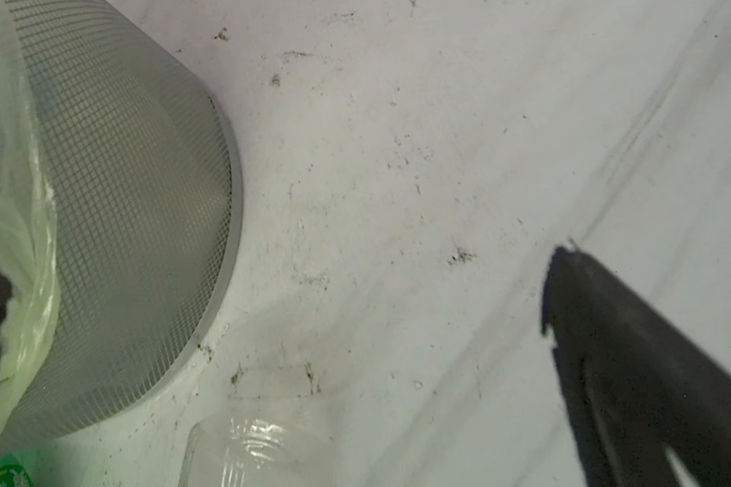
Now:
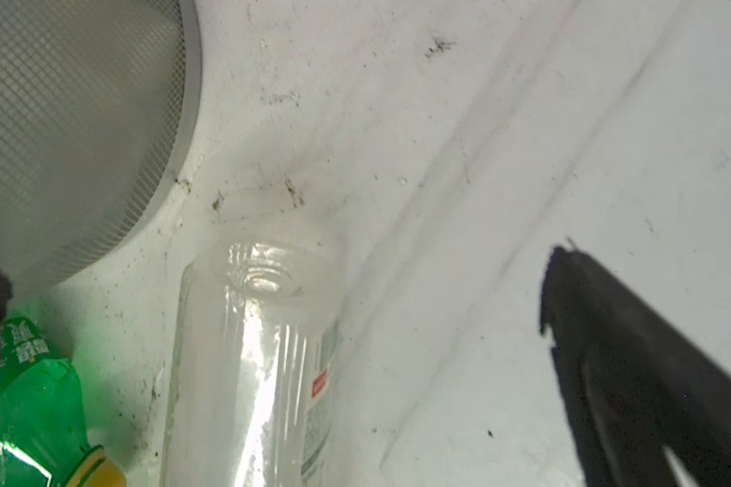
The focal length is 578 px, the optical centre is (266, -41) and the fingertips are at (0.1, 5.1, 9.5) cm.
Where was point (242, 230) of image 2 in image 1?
[256, 410]
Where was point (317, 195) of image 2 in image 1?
[334, 385]
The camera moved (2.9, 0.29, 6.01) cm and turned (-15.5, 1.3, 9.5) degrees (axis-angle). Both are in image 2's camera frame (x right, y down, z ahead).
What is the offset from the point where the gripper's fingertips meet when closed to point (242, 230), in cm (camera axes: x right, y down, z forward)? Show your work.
Match in image 1: (256, 410)
Lens distortion: small, but non-square pixels can throw off triangulation
Depth by eye ≈ 29.3 cm
Right of the camera ≈ -1.2 cm
Down from the camera ≈ 12.8 cm
From the fingertips = (right, down, depth) - fingertips = (-1.2, 12.8, 29.3) - (0.1, 5.1, 9.5) = (-1.3, 7.7, 19.8) cm
Would the fingertips close on that exact spot? no
